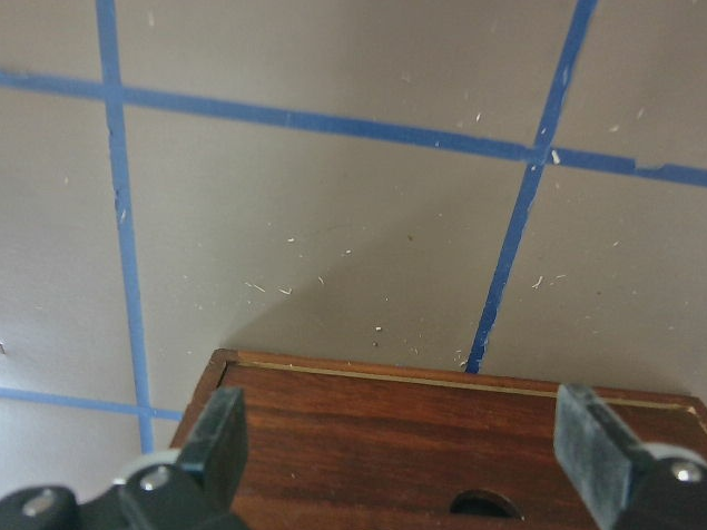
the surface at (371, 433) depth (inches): 12.3
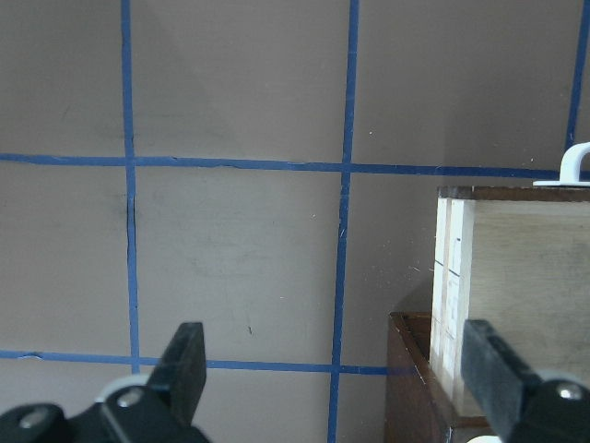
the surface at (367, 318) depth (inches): 19.7
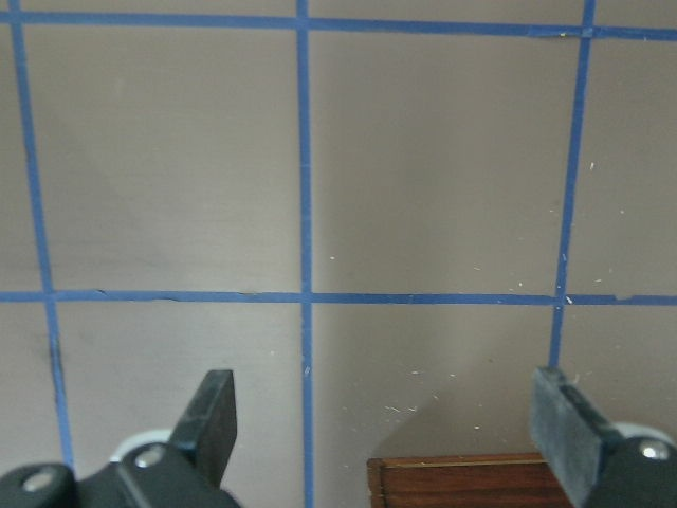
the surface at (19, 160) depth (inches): 17.2
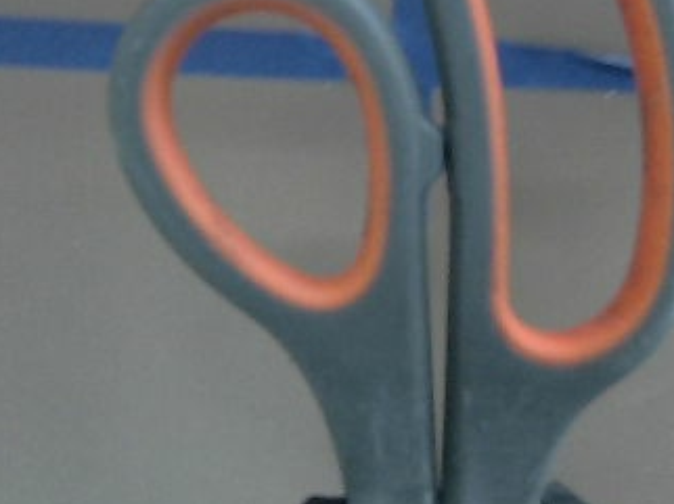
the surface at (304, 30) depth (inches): 7.9
